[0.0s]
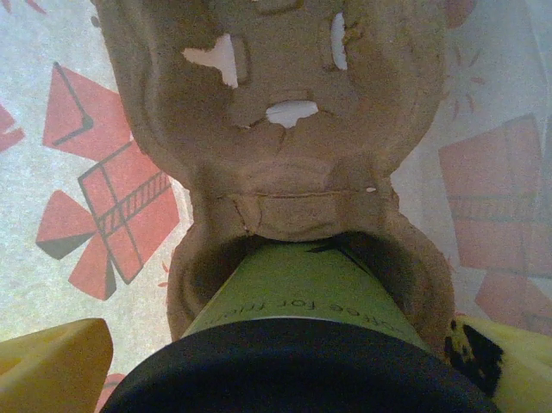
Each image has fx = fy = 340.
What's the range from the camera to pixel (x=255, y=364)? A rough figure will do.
It's about 62 millimetres away.
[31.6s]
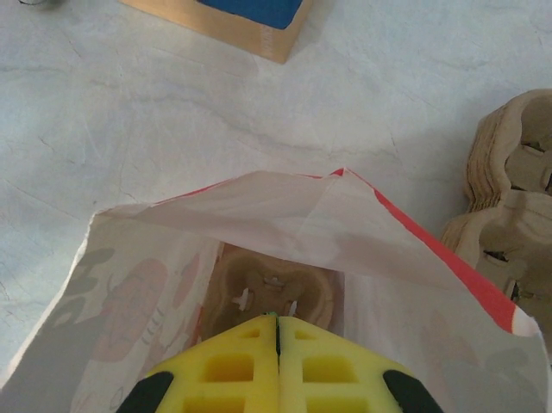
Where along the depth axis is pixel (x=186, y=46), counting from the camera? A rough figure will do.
About 368 millimetres from the camera.
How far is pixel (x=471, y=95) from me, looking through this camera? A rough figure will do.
Somewhere near 360 millimetres.
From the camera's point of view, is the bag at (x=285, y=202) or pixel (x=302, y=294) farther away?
That's pixel (x=302, y=294).
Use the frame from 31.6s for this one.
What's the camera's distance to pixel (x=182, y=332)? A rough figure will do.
Close to 241 millimetres.
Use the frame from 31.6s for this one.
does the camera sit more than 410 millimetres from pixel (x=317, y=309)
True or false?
false
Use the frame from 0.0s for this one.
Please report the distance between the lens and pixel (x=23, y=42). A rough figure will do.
Around 166 millimetres.
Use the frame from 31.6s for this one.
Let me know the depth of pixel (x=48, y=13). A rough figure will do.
Looks like 374 millimetres.
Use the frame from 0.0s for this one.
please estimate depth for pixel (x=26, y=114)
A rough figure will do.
Estimated at 178 millimetres.
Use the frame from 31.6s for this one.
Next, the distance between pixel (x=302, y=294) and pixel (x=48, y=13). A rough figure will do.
Best guess: 410 millimetres.
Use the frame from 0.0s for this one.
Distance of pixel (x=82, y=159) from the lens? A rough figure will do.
Approximately 186 millimetres.
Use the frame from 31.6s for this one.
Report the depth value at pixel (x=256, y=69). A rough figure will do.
Approximately 364 millimetres.
